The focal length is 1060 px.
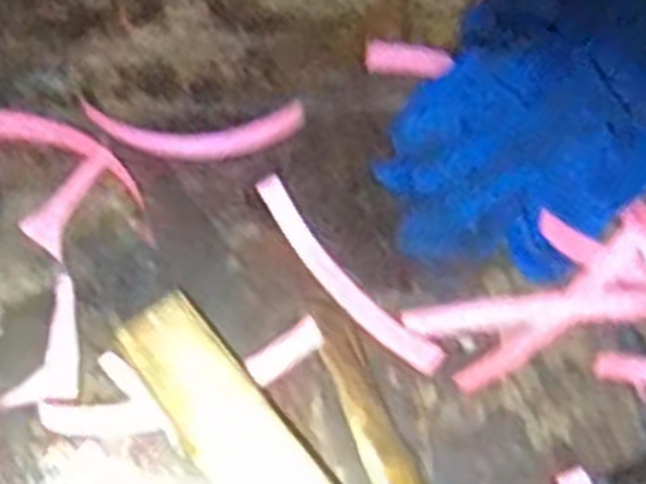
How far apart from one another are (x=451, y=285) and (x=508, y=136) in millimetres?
102

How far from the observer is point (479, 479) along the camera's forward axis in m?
0.51

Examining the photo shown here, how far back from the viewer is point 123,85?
2.199 ft

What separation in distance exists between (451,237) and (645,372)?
12.8 cm

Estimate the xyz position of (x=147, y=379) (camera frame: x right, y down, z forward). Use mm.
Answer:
(-89, 70, 536)

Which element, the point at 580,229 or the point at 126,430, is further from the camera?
the point at 580,229

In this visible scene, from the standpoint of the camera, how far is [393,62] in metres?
0.67

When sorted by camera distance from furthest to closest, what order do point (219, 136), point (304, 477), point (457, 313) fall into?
1. point (219, 136)
2. point (457, 313)
3. point (304, 477)

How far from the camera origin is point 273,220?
0.59 m

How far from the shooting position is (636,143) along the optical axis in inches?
24.23

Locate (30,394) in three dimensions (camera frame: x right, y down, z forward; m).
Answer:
(-0.146, 0.076, 0.530)

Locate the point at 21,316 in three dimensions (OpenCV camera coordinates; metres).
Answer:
(-0.163, 0.040, 0.575)

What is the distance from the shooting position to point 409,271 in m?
0.58

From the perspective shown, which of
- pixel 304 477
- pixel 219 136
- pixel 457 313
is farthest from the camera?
pixel 219 136

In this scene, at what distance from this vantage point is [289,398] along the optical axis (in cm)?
53.6

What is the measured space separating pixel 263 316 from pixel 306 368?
0.152ft

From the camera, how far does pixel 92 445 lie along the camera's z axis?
0.52m

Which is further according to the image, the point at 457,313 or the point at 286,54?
the point at 286,54

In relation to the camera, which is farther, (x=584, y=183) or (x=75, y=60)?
(x=75, y=60)

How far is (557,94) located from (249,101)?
0.621 ft

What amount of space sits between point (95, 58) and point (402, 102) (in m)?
0.20

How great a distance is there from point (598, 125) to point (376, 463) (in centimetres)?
25.7

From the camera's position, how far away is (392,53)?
66.9 centimetres
